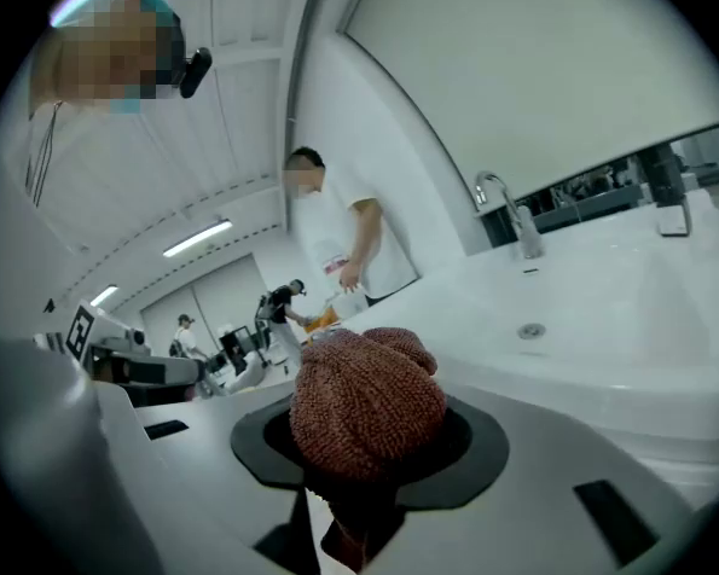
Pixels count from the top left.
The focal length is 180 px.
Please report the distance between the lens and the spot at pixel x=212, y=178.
approx. 184.6 centimeters
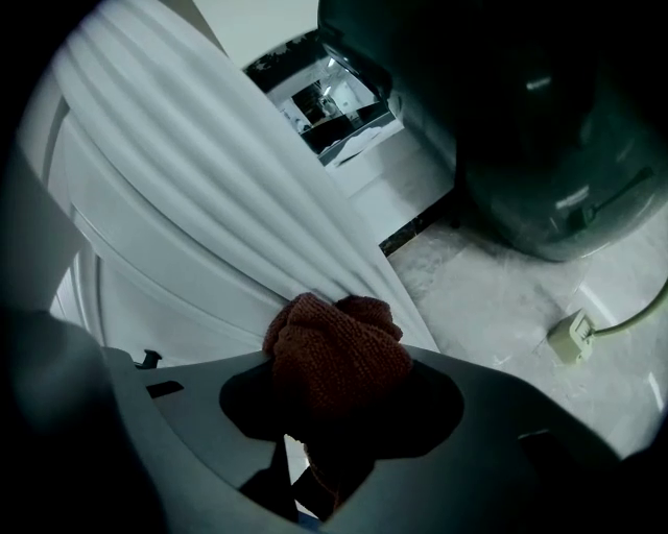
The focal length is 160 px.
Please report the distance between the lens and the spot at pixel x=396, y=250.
approx. 68.7 centimeters
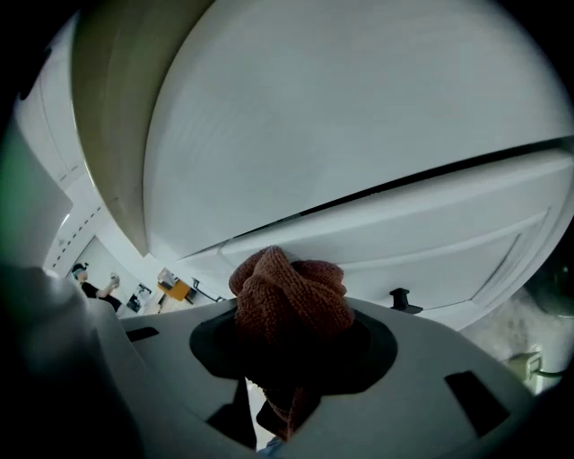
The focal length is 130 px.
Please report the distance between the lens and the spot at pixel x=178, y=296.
approx. 142.8 centimeters
